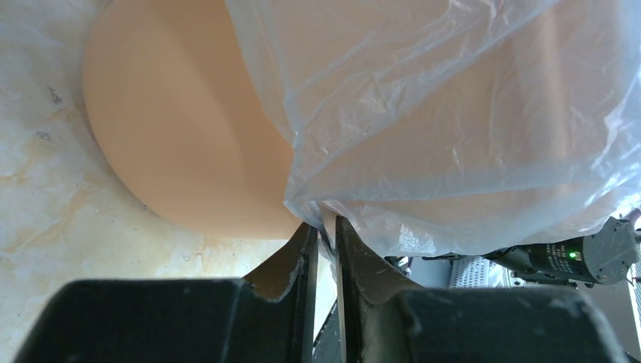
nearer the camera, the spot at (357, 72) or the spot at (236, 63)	The spot at (357, 72)
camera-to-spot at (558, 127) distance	5.4 inches
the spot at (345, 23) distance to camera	5.2 inches
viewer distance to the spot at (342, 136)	5.5 inches
